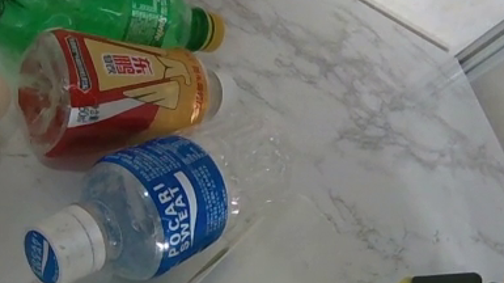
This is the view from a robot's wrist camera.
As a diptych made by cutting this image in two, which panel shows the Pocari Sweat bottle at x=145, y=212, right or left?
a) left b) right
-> a
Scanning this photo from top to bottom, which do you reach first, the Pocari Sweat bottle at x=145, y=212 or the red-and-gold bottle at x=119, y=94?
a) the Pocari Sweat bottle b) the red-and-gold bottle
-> b
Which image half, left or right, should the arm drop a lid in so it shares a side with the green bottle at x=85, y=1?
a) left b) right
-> a
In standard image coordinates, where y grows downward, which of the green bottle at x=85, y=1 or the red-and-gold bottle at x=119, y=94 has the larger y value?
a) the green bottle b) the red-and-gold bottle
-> b
